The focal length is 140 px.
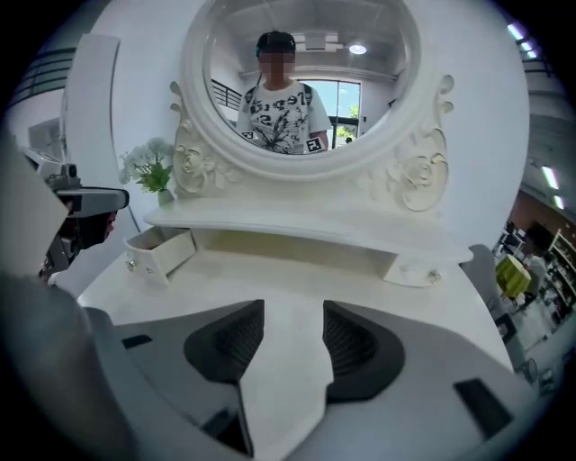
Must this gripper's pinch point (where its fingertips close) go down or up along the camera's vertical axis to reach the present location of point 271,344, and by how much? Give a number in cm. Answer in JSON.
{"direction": "down", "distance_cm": 8.4}

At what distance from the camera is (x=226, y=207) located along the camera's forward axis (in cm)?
26.8

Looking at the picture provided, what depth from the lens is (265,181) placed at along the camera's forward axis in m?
0.273

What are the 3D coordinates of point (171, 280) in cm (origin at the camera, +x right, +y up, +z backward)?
(-22.9, -9.1, -20.5)

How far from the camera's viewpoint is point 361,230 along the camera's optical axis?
0.200m

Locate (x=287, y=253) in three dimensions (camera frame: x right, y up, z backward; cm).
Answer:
(-0.5, -4.3, -28.5)

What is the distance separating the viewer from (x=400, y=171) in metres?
0.204

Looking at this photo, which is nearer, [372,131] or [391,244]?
[391,244]

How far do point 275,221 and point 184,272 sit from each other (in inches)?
8.32

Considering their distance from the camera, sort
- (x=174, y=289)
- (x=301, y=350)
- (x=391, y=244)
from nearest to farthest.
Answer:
(x=301, y=350), (x=391, y=244), (x=174, y=289)

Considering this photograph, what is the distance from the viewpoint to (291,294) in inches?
7.98

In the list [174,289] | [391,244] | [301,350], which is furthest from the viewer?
[174,289]

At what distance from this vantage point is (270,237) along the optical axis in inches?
13.21

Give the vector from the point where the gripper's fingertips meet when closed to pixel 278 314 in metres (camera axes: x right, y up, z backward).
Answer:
(-0.009, -0.062, -0.068)

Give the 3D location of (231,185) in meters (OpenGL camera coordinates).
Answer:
(-0.137, 0.114, -0.294)

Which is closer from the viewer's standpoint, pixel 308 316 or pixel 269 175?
pixel 308 316

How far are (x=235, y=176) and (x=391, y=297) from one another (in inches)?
15.48

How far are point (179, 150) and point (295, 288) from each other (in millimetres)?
423

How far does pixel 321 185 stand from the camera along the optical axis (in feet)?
0.840

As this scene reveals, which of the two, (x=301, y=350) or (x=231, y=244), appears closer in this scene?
(x=301, y=350)

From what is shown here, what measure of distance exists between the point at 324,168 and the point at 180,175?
372 mm

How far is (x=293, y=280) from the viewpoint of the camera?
22.7 centimetres

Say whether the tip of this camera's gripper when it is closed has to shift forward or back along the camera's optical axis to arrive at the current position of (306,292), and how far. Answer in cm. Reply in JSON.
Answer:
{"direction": "forward", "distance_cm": 10.0}

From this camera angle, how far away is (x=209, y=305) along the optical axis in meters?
0.177

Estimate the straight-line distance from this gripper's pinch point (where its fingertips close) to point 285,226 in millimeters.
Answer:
113

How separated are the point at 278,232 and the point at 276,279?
0.087 metres

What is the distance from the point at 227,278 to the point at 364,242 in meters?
0.231
